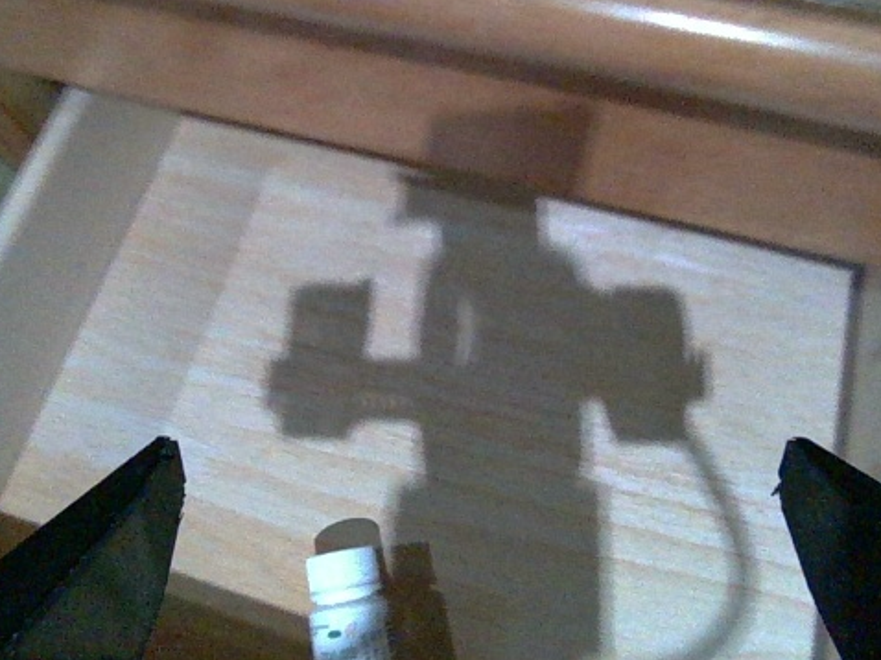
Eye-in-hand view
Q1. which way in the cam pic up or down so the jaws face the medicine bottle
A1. Down

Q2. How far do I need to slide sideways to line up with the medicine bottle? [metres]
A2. Left 0.031 m

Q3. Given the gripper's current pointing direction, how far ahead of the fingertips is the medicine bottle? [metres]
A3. 0.087 m

